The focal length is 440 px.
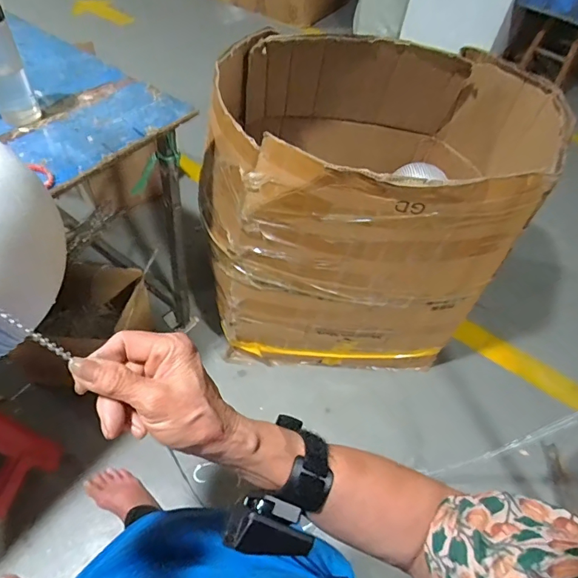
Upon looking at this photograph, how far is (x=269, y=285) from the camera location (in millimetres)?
1012

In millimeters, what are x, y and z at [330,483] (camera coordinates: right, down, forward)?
(31, 146, 332)

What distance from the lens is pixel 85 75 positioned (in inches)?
34.57

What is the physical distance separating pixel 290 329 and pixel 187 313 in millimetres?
337

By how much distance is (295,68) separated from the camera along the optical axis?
116.6 centimetres

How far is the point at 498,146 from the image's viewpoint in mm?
1217

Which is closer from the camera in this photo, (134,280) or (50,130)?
(50,130)

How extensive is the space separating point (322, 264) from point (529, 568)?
2.283ft

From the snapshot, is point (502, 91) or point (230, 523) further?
point (502, 91)

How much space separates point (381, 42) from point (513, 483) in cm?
117.3

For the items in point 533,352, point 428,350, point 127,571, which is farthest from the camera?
point 533,352

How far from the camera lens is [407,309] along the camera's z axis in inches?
41.79

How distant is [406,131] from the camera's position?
4.692 feet

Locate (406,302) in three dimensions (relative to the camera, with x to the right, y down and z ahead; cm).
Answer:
(27.2, 3.1, 101.5)

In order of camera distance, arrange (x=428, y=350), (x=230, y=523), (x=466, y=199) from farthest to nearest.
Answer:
(x=428, y=350) → (x=466, y=199) → (x=230, y=523)

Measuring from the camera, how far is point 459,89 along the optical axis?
121.8cm

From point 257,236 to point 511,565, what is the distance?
716mm

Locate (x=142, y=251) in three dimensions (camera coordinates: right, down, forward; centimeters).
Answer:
(-52.3, -13.4, 154.5)

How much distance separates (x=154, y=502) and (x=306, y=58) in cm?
116.1

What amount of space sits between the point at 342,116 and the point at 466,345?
2.787 ft

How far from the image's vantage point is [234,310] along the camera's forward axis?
3.686 feet

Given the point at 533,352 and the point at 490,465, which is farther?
the point at 533,352

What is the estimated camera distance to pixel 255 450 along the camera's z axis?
0.310 m
